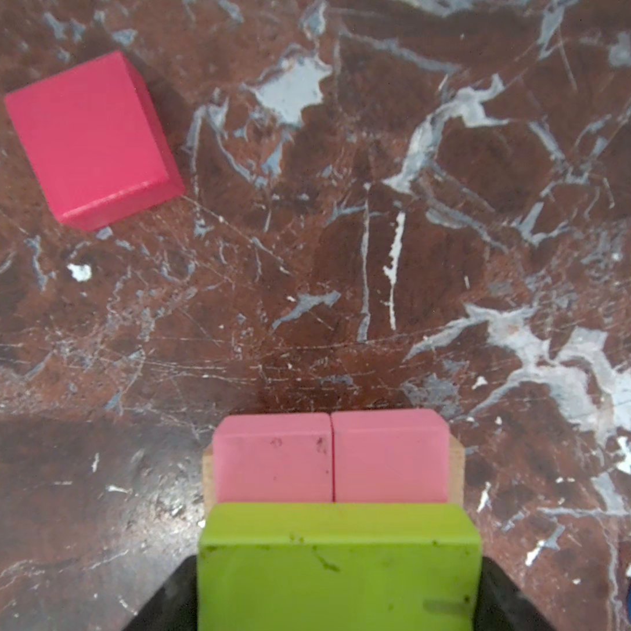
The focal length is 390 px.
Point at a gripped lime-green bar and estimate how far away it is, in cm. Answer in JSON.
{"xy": [330, 586], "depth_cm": 8.3}
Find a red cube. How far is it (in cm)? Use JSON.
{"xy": [82, 117], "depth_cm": 9.5}
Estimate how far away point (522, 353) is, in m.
0.126
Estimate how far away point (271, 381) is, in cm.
12.2
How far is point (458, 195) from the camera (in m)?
0.118
